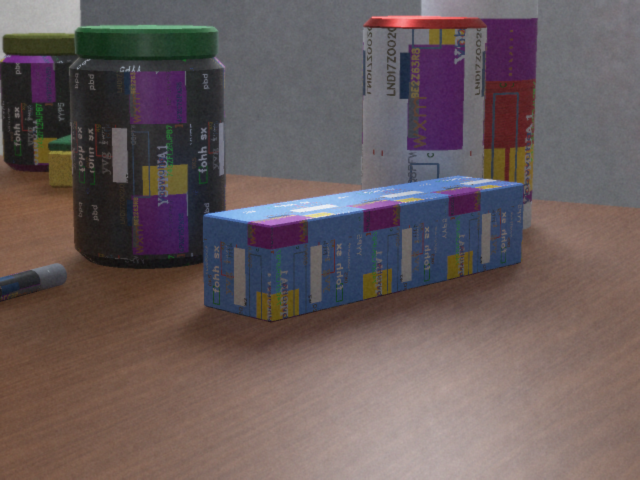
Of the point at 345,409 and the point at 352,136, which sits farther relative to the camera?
the point at 352,136

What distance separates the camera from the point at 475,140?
723 mm

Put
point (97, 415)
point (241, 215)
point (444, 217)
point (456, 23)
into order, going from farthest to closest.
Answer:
1. point (456, 23)
2. point (444, 217)
3. point (241, 215)
4. point (97, 415)

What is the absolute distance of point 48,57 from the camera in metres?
1.018

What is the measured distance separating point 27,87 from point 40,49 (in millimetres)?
30

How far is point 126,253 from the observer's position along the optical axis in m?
0.673

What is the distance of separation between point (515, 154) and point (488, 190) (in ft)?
0.385

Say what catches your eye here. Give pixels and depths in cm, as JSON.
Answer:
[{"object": "jar", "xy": [35, 96], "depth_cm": 101.8}, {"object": "can", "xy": [422, 99], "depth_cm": 70.6}]

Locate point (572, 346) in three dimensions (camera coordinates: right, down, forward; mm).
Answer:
(99, 42, 535)

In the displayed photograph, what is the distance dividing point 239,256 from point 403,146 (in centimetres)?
16.4

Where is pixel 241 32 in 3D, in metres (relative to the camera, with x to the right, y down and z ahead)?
(-0.079, -0.210, 1.383)

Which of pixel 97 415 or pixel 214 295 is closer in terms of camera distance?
pixel 97 415

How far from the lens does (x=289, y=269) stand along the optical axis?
1.884ft

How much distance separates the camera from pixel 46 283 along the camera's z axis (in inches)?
24.66

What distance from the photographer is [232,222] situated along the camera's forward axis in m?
0.579

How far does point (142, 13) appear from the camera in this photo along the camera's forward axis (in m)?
1.440

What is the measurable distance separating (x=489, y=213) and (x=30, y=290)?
223 millimetres

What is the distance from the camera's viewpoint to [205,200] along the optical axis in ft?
2.238
